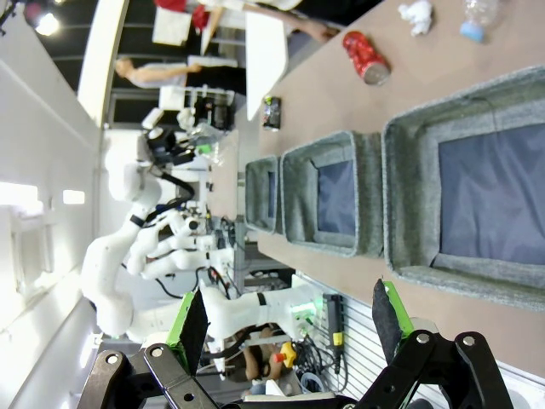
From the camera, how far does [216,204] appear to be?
2.520 meters

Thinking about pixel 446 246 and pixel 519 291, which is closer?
pixel 519 291

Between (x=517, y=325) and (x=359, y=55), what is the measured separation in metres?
0.514

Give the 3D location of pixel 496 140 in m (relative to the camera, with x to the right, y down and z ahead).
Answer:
(0.281, -0.090, 0.310)

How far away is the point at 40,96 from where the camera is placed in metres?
2.340

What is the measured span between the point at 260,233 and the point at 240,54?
13.900 feet

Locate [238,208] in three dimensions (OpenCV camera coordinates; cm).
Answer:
(-20.6, -2.5, 202.2)

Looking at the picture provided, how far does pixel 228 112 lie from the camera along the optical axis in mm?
5086

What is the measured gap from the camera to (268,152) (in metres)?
1.102

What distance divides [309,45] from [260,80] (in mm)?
1119

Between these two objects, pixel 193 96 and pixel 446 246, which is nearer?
pixel 446 246

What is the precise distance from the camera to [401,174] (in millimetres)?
421

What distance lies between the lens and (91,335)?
4.282m

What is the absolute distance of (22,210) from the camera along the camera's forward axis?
2.172 m

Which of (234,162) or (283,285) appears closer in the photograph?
(234,162)

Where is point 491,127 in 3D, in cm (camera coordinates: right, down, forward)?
(27.8, -10.7, 31.2)

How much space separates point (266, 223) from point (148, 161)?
0.474 m

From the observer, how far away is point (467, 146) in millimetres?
355

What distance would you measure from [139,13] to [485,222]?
6.466 meters

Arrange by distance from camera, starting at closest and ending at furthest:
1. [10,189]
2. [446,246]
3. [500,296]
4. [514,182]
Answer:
[500,296] < [514,182] < [446,246] < [10,189]

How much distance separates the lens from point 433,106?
1.069 ft

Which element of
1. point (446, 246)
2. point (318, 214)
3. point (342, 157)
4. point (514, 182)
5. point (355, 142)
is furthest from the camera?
point (318, 214)

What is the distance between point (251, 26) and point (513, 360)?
2.181m
